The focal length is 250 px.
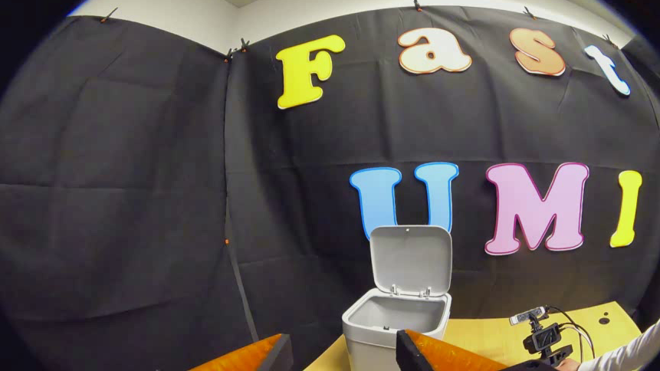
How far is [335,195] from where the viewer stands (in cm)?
82.7

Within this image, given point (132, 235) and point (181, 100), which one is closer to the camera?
point (132, 235)

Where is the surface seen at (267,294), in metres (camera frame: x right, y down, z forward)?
(-0.256, 0.482, 0.858)

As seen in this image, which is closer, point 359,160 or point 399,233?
point 399,233

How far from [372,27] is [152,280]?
1.208 m

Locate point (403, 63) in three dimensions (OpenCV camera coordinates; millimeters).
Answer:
(233, -470, 699)

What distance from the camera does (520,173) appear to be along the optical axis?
1.842 feet

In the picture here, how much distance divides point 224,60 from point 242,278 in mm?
1045

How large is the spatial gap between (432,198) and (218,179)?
28.82 inches

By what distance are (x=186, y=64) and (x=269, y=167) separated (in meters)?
0.603

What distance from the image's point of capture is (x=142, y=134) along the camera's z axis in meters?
0.592

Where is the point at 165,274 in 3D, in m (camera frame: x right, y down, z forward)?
(-0.524, 0.295, 0.595)

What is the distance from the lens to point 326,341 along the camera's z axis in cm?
89.6

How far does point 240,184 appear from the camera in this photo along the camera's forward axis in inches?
33.92

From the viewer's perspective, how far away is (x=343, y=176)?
0.810 meters

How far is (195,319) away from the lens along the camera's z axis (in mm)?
634

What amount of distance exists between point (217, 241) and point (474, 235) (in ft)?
2.834

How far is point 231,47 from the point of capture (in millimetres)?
952

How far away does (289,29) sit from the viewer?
875 millimetres

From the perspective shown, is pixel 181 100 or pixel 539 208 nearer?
pixel 539 208

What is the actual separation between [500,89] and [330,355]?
1100 mm
